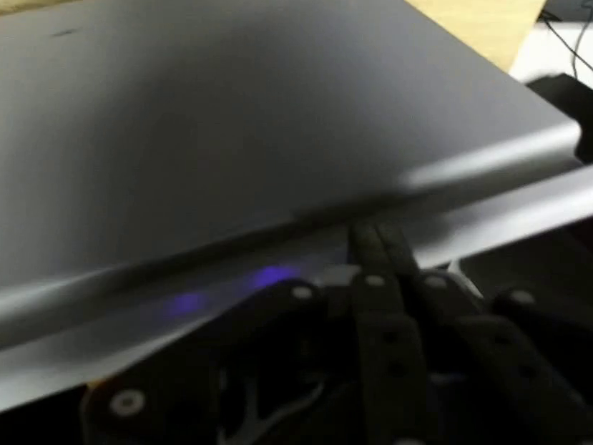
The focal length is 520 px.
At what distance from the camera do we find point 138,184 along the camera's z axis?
21.6 centimetres

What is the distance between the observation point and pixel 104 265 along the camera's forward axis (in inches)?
7.29

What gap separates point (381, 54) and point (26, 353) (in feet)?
0.721

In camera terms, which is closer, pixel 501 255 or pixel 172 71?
pixel 172 71

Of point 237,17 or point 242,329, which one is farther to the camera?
point 237,17

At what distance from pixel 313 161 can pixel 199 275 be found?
0.069m

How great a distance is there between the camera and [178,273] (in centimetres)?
18.9

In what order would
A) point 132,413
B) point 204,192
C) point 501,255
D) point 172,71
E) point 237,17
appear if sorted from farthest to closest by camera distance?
point 501,255, point 237,17, point 172,71, point 204,192, point 132,413

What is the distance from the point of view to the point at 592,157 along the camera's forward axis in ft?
2.570

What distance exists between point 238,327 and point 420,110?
0.165 m

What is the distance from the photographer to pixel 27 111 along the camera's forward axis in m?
0.267

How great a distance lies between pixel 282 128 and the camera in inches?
9.33

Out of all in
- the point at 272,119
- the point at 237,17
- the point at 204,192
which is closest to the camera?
the point at 204,192

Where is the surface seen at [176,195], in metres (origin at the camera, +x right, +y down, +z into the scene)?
(-0.049, -0.011, 0.209)

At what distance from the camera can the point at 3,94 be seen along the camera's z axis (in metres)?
0.282

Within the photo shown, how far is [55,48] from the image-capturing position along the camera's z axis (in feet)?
1.049

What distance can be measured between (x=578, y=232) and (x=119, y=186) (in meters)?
0.728

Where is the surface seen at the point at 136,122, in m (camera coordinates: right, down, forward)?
(-0.078, -0.049, 0.250)

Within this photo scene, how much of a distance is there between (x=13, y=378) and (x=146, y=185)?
8.8 centimetres

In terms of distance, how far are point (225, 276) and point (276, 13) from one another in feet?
0.697

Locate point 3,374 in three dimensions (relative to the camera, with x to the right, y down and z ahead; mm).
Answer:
(-91, 47, 160)

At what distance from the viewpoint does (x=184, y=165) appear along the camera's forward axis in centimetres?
22.3

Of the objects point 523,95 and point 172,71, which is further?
point 172,71
